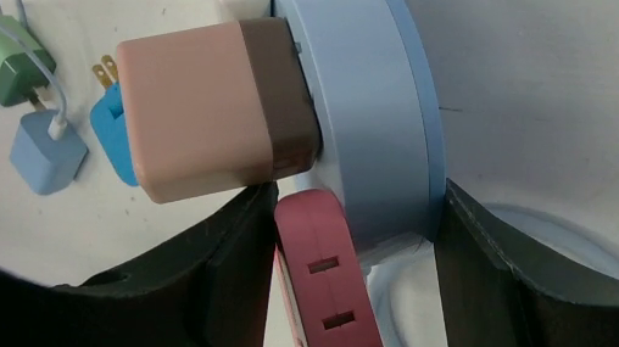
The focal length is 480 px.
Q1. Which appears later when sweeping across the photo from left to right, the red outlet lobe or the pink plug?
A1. the red outlet lobe

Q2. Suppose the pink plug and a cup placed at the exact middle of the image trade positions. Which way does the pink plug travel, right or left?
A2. right

